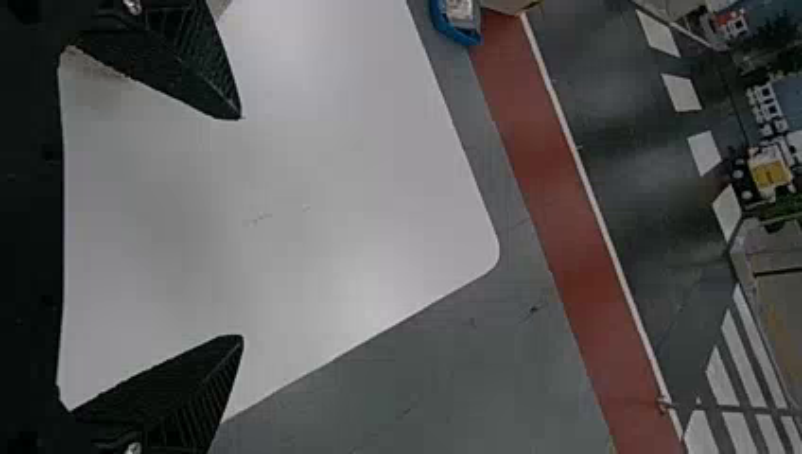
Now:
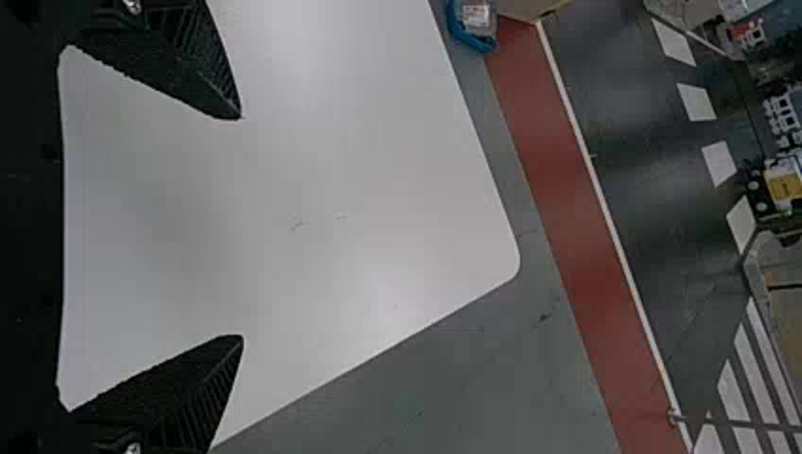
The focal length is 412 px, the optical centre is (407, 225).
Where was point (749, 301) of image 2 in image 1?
[736, 288]
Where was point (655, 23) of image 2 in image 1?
[639, 15]
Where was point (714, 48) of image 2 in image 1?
[698, 39]
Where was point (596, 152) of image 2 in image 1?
[582, 143]
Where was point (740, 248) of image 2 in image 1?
[726, 236]
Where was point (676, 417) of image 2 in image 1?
[666, 404]
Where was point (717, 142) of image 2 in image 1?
[703, 132]
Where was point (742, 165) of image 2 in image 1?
[727, 154]
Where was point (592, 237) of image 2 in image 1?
[580, 228]
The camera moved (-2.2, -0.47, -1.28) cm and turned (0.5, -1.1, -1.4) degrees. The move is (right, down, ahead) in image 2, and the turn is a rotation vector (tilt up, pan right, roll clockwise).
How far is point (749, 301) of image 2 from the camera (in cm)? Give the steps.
Same point in image 1: (736, 288)
Lens distortion: small
With the camera's turn undone = (736, 288) rotated by (-0.5, 1.1, 1.4) degrees = (748, 301)
Disparity in x = 748 - 749 = -1 px, too small to triangulate
Depth by eye ~ 495.2 cm
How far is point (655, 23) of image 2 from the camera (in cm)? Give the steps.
Same point in image 1: (639, 15)
Lens distortion: small
With the camera's turn undone = (639, 15) rotated by (-0.5, 1.1, 1.4) degrees = (654, 23)
Disparity in x = 654 - 655 = -1 px, too small to triangulate
Depth by eye ~ 562.8 cm
